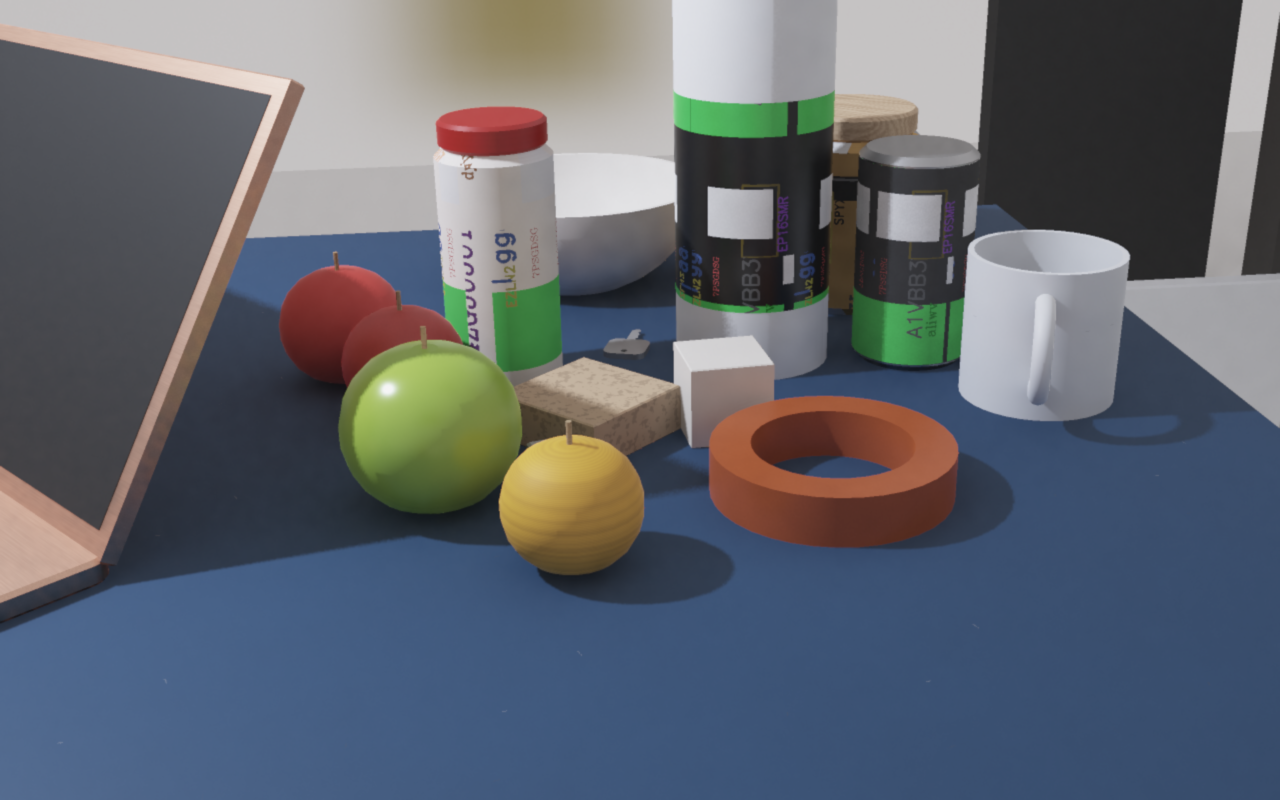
Q1. hey which is further back, the key at <627, 347> or the cube at <719, 382>
A1. Given the key at <627, 347> and the cube at <719, 382>, the farther one from the lens is the key.

Q2. hey which is further back, the box at <599, 405> or the spot at <351, 696>
A2. Given the box at <599, 405> and the spot at <351, 696>, the farther one from the lens is the box at <599, 405>.

Q3. hey which is further back, the jar at <500, 236> or the spot at <808, 782>
A3. Given the jar at <500, 236> and the spot at <808, 782>, the farther one from the lens is the jar at <500, 236>.

Q4. hey which is further back, the spot at <1109, 164> or the spot at <745, 360>
A4. Given the spot at <1109, 164> and the spot at <745, 360>, the farther one from the lens is the spot at <1109, 164>.

Q5. hey which is further back, the spot at <1137, 330> or the spot at <448, 346>
A5. Given the spot at <1137, 330> and the spot at <448, 346>, the farther one from the lens is the spot at <1137, 330>.

Q6. Compute the norm of the vector from the box at <599, 405> to the jar at <500, 236>. Give it in millimeters.
A6. Between the box at <599, 405> and the jar at <500, 236>, the distance is 108 mm.

Q7. Estimate the distance between the camera and the spot at <79, 349>. Give it in millimeters.
A7. The spot at <79, 349> has a depth from the camera of 649 mm.

